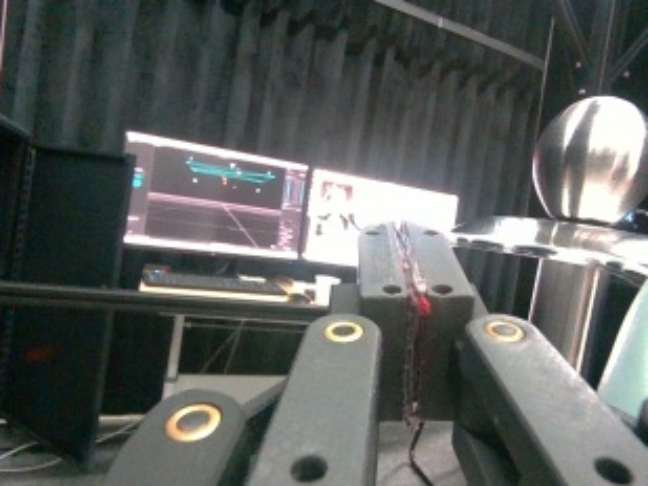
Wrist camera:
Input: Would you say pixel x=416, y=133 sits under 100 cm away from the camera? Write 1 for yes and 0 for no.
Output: 0
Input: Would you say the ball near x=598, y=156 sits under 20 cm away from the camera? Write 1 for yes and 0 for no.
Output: 1
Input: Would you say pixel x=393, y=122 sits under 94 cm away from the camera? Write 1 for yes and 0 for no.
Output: 0
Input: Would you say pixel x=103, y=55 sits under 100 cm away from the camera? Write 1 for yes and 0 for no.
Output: 0
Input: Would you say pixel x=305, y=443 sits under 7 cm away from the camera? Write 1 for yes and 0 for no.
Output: 1
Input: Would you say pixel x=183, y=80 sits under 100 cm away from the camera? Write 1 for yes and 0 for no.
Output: 0
